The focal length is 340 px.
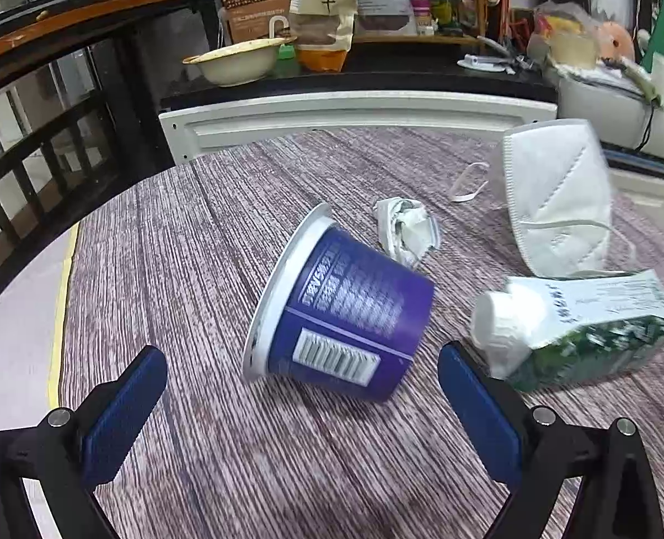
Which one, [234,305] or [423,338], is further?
[234,305]

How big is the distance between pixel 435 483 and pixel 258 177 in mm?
311

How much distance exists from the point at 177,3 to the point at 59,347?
859mm

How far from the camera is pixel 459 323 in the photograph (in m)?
0.191

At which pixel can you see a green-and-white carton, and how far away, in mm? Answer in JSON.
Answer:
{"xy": [583, 326], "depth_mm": 124}

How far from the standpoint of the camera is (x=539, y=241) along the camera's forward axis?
19.0 cm

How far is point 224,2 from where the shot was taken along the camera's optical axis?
61.1 centimetres

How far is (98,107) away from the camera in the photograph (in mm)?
909

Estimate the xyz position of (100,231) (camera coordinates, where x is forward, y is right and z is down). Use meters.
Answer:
(0.302, -0.248, -0.039)

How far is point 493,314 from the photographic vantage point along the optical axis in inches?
5.40

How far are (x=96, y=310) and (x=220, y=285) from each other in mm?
110

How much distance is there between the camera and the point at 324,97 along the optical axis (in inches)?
20.44

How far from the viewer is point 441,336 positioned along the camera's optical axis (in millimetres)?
187

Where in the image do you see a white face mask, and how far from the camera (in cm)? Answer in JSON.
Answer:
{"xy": [558, 199], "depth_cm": 17.6}

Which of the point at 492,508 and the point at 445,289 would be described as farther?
the point at 445,289

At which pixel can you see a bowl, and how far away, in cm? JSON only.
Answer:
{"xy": [234, 58], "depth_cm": 49.2}

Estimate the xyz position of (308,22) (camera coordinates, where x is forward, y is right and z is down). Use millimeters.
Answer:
(490, -34, -441)

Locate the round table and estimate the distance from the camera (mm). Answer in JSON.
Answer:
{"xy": [247, 485], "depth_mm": 135}

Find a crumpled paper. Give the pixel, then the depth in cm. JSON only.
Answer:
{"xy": [407, 228], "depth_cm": 22.0}

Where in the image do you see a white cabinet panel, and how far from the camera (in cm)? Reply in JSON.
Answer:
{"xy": [344, 112], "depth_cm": 53.5}

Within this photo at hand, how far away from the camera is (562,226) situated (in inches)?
7.14

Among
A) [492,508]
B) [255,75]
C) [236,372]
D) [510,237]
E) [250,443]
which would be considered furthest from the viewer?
[255,75]

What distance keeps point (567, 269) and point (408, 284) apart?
0.137m
